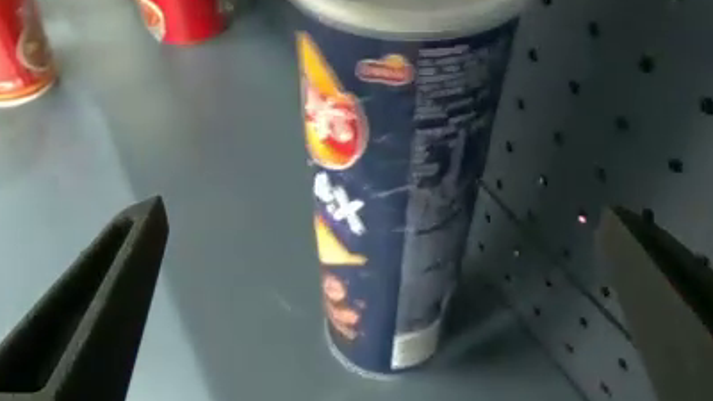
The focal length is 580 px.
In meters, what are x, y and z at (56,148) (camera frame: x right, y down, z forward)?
(-0.231, -0.039, 0.447)

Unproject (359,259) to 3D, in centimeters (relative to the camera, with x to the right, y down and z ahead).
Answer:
(0.1, 2.4, 23.7)

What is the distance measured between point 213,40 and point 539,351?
0.40m

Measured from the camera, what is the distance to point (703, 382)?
8.9cm

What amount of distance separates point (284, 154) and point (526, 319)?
21.3 centimetres

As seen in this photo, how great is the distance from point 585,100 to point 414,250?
87mm

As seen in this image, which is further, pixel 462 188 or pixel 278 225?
pixel 278 225

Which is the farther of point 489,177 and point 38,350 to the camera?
point 489,177

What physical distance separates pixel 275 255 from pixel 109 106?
220 mm

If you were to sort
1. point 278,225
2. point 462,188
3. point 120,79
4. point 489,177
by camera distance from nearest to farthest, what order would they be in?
point 462,188 < point 489,177 < point 278,225 < point 120,79

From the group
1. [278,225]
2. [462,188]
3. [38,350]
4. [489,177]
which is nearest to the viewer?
[38,350]

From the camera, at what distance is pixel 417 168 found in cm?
19.9

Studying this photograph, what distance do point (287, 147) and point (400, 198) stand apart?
9.71 inches

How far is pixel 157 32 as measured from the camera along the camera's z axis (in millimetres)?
518

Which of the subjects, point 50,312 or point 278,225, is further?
point 278,225

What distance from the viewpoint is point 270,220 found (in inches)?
15.39

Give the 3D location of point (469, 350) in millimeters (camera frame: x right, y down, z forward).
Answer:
(63, 84, 322)

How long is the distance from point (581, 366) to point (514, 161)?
0.11m

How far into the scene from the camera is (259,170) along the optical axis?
16.70 inches

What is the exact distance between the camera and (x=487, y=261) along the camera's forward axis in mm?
337

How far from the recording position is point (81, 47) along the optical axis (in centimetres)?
54.3

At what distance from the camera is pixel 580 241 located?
25.7 centimetres

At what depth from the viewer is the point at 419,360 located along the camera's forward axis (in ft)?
0.98
